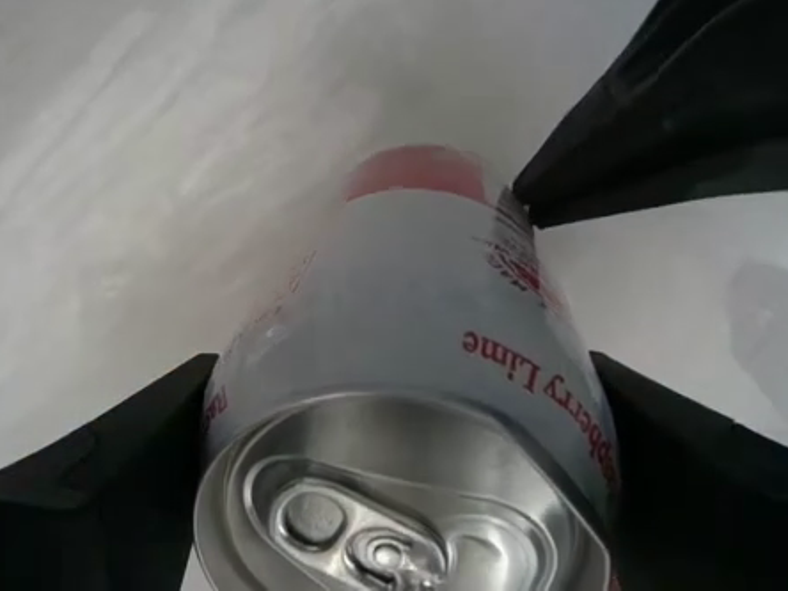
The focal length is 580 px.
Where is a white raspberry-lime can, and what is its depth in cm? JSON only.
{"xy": [433, 378], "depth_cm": 7.9}
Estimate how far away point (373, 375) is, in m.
0.079
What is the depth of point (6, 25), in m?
0.186
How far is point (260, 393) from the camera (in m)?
0.083
